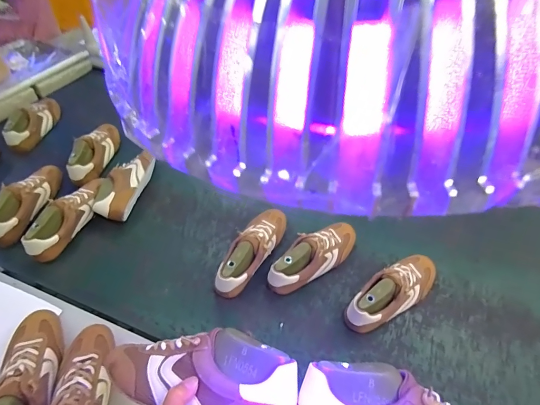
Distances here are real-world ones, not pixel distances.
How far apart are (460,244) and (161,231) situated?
0.750 meters

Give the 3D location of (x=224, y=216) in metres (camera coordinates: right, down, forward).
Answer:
(-0.124, 0.037, 0.897)

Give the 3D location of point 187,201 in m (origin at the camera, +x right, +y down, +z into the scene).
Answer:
(-0.234, -0.003, 0.943)

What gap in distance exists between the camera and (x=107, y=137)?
101.3cm

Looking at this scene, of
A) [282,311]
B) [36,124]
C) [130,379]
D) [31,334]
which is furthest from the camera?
[36,124]

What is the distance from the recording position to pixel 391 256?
2.664ft

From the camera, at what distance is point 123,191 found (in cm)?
83.7

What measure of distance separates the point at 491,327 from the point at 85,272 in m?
0.920

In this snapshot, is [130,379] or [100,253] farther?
[100,253]

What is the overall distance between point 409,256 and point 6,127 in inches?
45.68

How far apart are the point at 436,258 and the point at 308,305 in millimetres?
343

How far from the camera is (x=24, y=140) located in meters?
1.014

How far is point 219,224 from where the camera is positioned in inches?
34.36

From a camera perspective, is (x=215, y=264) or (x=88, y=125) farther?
(x=88, y=125)

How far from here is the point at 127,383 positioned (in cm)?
38.6

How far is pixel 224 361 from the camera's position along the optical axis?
0.372 metres

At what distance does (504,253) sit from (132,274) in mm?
906

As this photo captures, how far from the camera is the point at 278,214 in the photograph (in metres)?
0.834

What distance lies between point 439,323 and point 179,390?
0.596 metres

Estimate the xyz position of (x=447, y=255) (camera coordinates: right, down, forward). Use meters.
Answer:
(0.432, 0.128, 0.811)

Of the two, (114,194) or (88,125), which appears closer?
(114,194)

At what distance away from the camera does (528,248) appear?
2.742ft

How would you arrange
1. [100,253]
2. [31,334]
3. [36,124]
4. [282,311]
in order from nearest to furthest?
[31,334]
[282,311]
[100,253]
[36,124]
